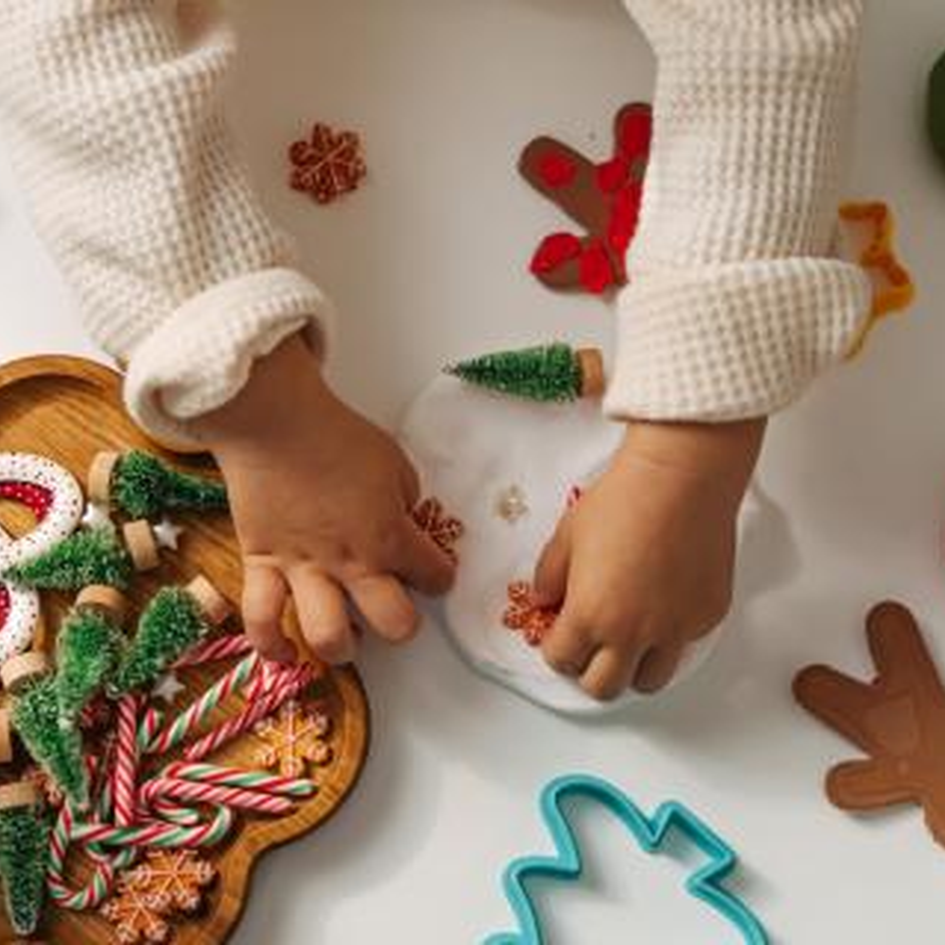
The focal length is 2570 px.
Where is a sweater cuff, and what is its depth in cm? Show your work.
Location: (730, 338)
Edges: (615, 373), (869, 290)
Size in the image = sqrt((869 - 615)^2 + (373 - 290)^2) = 267 px
True size: about 8.8 cm
Distance from the camera = focal length * true size / size in the image = 2570 * 8.8 / 267 = 84.7 cm
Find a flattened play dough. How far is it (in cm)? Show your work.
Location: (506, 541)
Edges: (479, 388), (559, 710)
Size in the image = sqrt((559 - 479)^2 + (710 - 388)^2) = 332 px
True size: about 11.7 cm
Distance from the camera = focal length * true size / size in the image = 2570 * 11.7 / 332 = 90.6 cm
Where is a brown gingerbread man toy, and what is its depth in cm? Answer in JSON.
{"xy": [916, 736], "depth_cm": 89.4}
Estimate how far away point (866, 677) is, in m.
0.903
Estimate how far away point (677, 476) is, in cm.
85.4
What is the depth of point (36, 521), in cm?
89.7
